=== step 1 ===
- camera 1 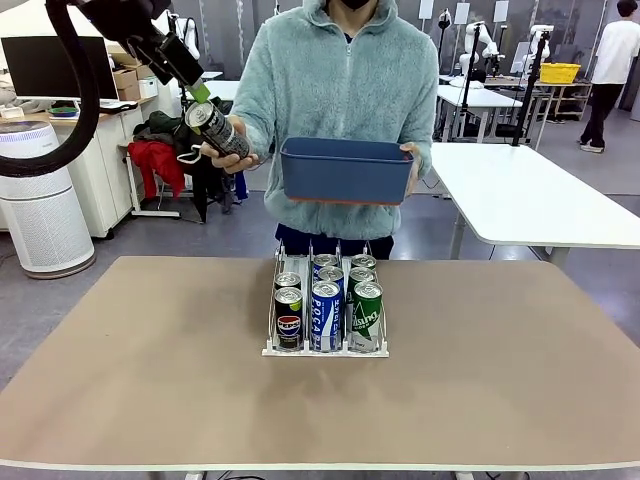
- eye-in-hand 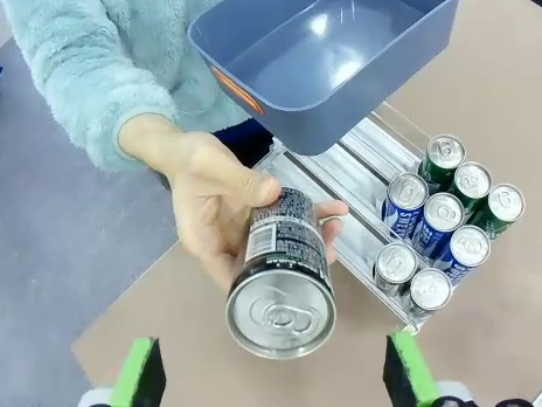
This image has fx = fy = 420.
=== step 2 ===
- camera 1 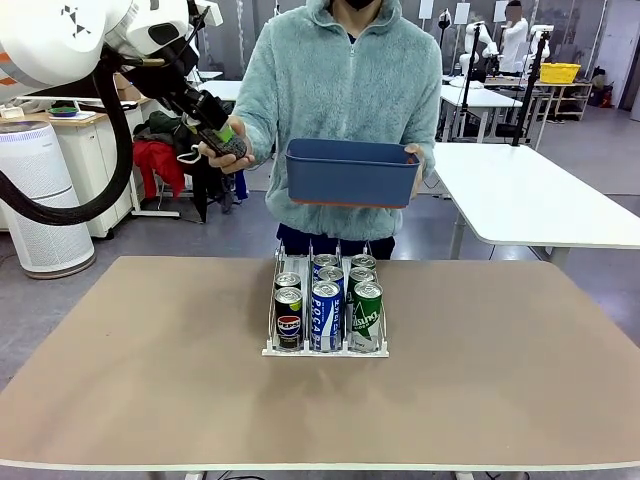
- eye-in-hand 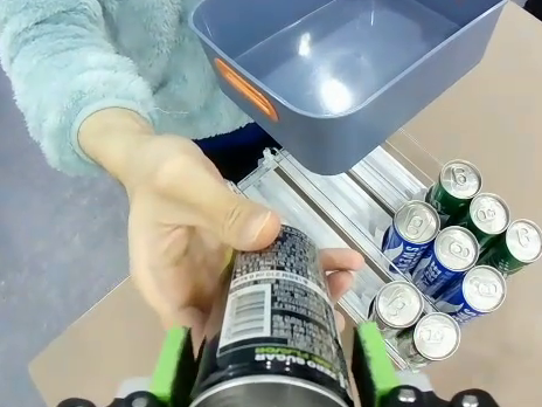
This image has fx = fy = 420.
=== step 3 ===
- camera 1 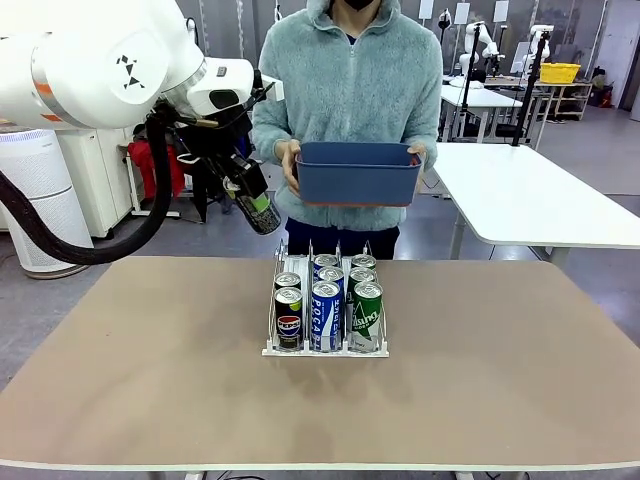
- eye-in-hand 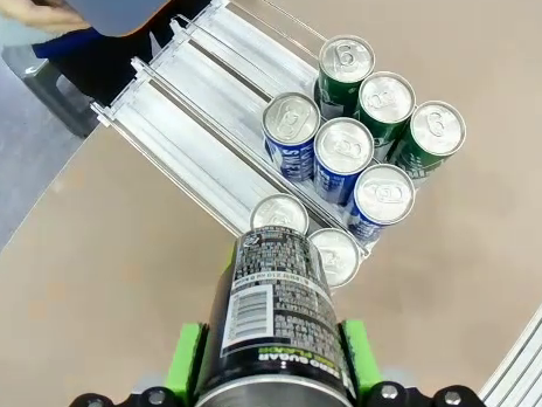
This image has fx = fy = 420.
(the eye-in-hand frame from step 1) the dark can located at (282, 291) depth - 7 inches
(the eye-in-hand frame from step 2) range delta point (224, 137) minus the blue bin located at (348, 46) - 11 inches
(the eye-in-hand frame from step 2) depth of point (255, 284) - 5 inches
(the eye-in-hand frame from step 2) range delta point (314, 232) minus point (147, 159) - 15 inches
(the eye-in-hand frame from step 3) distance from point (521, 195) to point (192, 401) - 20 inches
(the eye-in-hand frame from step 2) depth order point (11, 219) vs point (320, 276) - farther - Point (11, 219)
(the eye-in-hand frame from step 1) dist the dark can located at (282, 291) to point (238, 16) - 15 inches
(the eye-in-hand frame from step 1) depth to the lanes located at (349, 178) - 27 inches
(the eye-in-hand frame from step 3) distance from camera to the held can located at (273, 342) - 4 inches
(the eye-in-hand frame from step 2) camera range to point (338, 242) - 23 inches
